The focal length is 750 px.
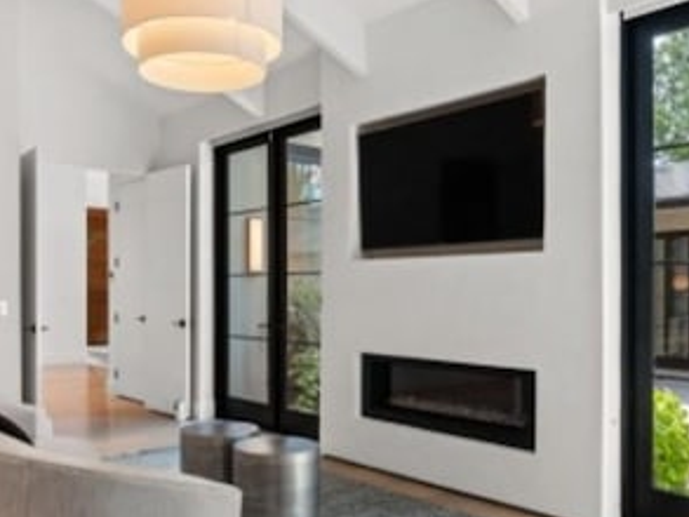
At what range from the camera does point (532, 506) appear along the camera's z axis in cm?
401

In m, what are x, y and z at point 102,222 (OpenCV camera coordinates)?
(-3.97, -0.58, 12.01)

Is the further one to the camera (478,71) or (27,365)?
(27,365)

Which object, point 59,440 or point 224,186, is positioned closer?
point 59,440

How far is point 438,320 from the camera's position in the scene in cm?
454

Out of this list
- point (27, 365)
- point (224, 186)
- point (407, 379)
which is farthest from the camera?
point (224, 186)

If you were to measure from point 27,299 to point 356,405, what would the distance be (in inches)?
110

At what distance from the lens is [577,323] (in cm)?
388

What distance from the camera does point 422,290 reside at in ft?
15.3

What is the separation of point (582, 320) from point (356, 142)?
2.05 m

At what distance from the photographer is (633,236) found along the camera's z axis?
3879 mm

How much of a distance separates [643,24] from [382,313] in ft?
7.10

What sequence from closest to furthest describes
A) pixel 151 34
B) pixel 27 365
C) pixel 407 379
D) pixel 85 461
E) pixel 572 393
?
pixel 85 461
pixel 151 34
pixel 572 393
pixel 407 379
pixel 27 365

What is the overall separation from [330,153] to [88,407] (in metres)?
3.70

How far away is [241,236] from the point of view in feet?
21.9

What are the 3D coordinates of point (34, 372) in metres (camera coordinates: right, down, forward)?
(-2.46, 0.90, 5.67)

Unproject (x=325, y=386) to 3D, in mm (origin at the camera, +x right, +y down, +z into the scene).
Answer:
(-148, 926, 5317)

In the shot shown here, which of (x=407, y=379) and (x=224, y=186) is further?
(x=224, y=186)

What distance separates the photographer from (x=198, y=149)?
687cm

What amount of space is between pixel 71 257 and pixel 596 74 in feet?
28.1

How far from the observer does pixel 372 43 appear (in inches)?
199

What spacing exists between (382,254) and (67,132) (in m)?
3.47

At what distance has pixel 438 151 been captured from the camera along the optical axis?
15.2 feet
